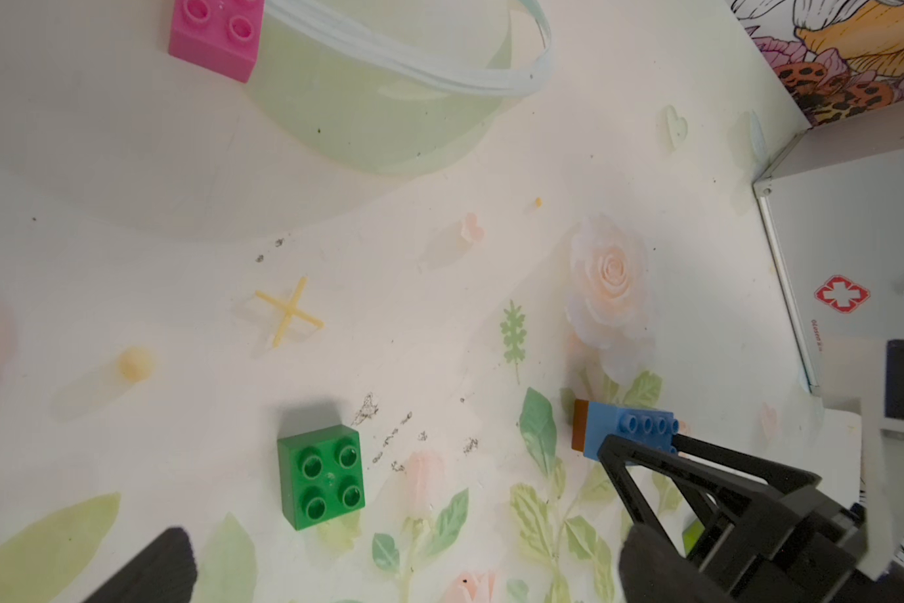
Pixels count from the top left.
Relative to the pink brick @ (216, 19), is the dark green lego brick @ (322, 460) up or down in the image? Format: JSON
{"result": "down"}
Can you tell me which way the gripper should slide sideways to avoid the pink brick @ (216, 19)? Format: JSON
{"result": "right"}
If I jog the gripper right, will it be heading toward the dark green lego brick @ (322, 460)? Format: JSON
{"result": false}
